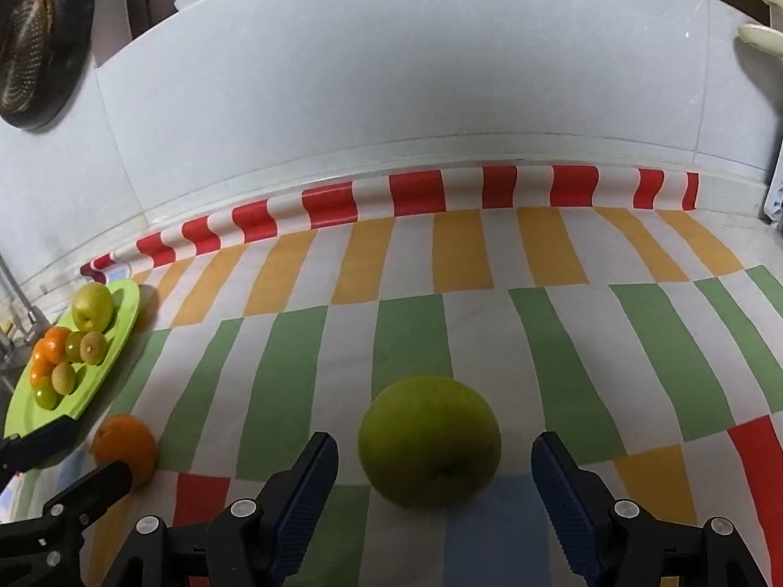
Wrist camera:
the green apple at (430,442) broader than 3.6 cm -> yes
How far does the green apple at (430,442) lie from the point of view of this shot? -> 4.1 in
